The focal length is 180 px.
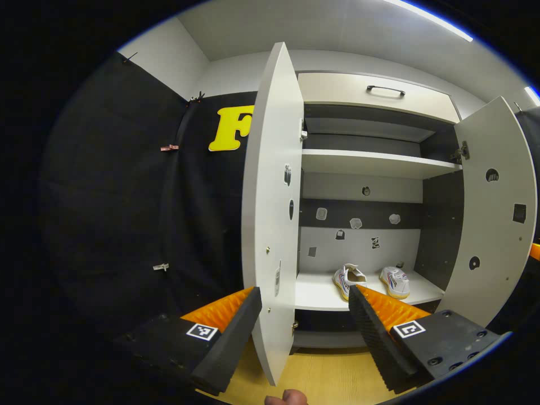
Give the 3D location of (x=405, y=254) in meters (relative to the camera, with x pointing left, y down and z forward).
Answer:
(-0.539, 0.247, 0.550)

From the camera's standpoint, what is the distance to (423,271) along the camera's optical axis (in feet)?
1.46

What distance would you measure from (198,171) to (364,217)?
84.4 centimetres

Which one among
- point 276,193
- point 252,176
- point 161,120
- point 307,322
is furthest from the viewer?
point 161,120

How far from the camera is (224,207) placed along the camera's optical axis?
2.864 ft

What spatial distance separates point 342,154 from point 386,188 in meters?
0.32

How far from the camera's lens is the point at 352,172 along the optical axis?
1.947 feet

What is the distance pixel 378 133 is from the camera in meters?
0.55

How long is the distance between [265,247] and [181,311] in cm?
107.9

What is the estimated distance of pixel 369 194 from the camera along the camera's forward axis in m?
0.60

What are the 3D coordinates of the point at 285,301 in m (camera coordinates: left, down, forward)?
(-0.021, 0.217, 0.298)

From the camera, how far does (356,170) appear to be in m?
0.56

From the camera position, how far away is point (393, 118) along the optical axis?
39.8 cm

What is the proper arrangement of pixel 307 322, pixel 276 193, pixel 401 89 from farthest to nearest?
pixel 307 322 → pixel 401 89 → pixel 276 193

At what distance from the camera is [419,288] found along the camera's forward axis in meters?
0.37

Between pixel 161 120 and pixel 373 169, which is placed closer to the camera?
pixel 373 169

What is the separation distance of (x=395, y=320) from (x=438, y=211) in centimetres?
61.3

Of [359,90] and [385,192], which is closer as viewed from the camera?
[359,90]

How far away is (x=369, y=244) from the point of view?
0.60 metres

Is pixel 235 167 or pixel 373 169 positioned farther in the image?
pixel 235 167

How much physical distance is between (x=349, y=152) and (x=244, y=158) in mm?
569

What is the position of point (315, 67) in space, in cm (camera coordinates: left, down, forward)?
(-27.7, -117.1, 96.9)

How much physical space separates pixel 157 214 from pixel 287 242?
835mm
